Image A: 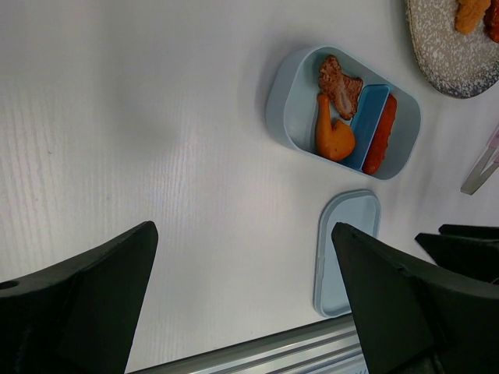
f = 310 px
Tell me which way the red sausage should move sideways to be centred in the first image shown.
left
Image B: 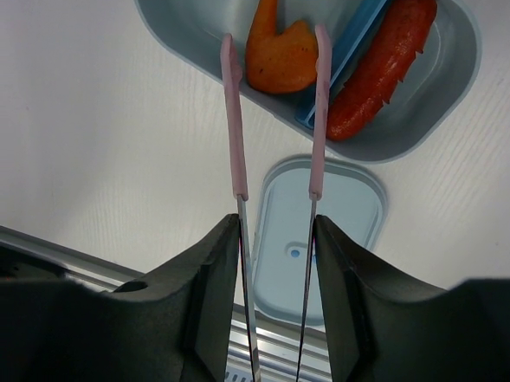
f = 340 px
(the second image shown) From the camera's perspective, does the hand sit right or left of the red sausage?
left
